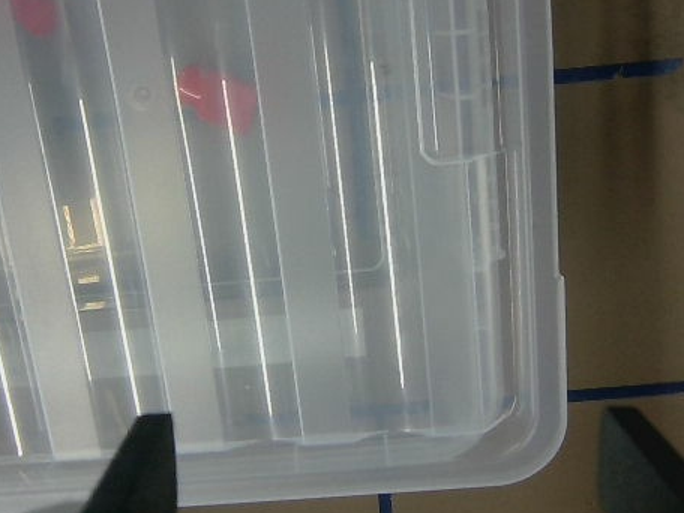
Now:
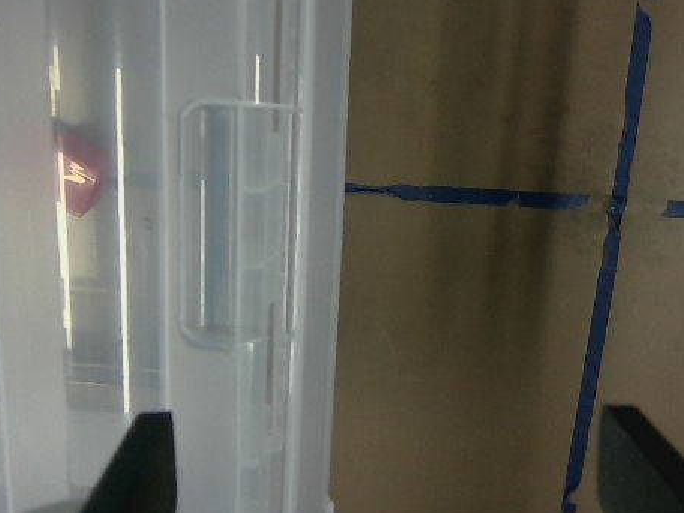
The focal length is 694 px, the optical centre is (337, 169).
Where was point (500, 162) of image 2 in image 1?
[602, 40]
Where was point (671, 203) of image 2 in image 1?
out of view
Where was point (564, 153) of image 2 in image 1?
[657, 23]
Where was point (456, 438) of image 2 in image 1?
[592, 299]
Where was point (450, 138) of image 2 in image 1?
[556, 25]
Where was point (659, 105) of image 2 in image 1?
out of view
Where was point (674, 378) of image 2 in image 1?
out of view
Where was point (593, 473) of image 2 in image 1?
out of view
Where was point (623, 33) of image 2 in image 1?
out of view
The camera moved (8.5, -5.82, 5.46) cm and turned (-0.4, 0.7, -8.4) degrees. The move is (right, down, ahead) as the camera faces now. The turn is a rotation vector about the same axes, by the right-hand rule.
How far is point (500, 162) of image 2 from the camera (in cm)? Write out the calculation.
Same point in image 1: (602, 40)
Lens distortion: small
Without the rotation = (602, 40) rotated by (0.4, -0.7, 8.4) degrees = (609, 75)
Disparity in x = 609 − 500 = 109 px
Pixels from centre = 609 − 337 = 272 px
Depth = (focal length × move right − pixels from centre × move ahead) / disparity = (694 × 8.5 − 272 × 5.46) / 109 = (5899 − 1485.12) / 109 = 4413.88 / 109 = 40.5 cm
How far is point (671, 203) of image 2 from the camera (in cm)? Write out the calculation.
Same point in image 1: out of view, so can't triangulate
Depth by eye ≈ 40.6 cm
